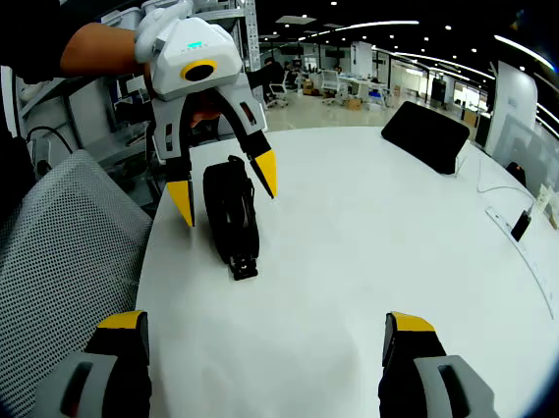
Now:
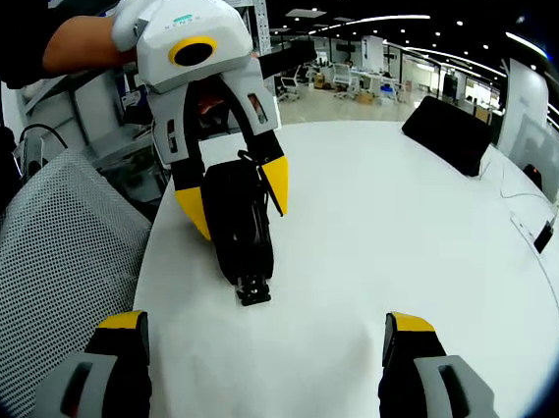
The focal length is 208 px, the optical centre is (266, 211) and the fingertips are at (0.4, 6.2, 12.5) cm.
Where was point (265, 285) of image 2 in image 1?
[253, 261]
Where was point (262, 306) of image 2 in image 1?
[252, 283]
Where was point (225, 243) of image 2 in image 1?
[220, 227]
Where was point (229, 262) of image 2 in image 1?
[223, 243]
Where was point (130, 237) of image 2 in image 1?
[133, 234]
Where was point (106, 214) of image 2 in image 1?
[113, 210]
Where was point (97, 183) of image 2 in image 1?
[105, 182]
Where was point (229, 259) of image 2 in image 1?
[223, 241]
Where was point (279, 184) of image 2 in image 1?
[269, 172]
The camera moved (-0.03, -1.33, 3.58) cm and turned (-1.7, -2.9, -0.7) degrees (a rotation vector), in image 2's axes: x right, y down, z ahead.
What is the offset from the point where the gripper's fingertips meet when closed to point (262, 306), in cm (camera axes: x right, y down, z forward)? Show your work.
Same point in image 1: (252, 283)
Lens distortion: too large to triangulate
Depth ≈ 15.6 cm
Right of the camera ≈ -0.3 cm
Down from the camera ≈ 7.7 cm
Offset = (right, down, depth) - fingertips = (-0.3, 7.7, 15.6) - (0.4, 6.2, 12.5) = (-0.7, 1.5, 3.1) cm
Is that point where the fingertips would close? no
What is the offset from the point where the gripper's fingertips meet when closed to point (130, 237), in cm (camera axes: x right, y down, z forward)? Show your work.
Same point in image 1: (133, 234)
Lens distortion: too large to triangulate
Depth ≈ 22.6 cm
Right of the camera ≈ -17.6 cm
Down from the camera ≈ 3.4 cm
Offset = (right, down, depth) - fingertips = (-17.6, 3.4, 22.6) - (0.4, 6.2, 12.5) = (-18.0, -2.8, 10.1) cm
Is that point where the fingertips would close? no
